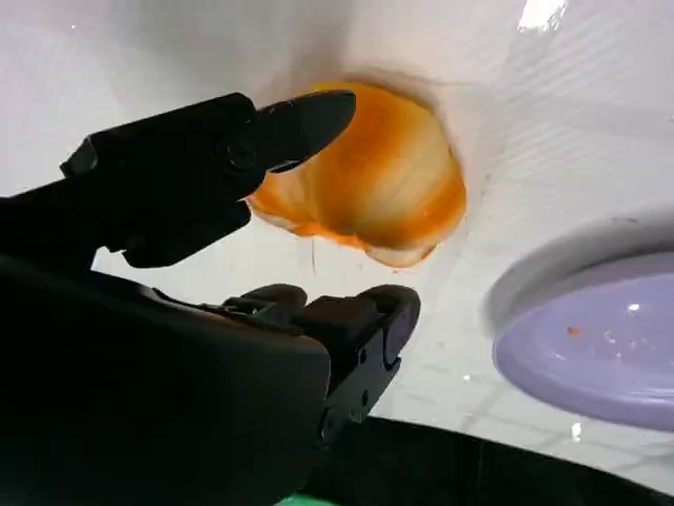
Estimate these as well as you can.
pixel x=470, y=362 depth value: 13.0 in
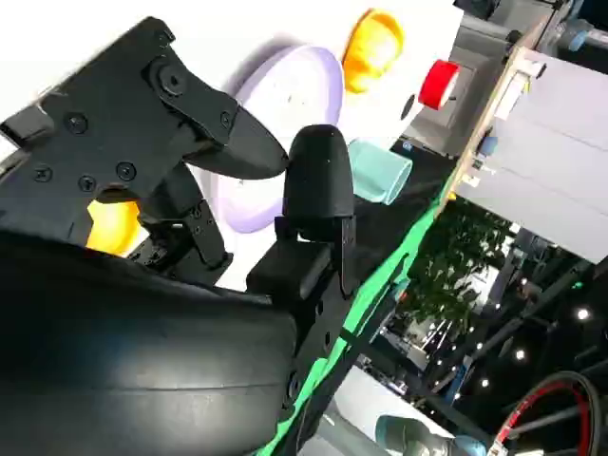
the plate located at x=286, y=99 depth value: 14.1 in
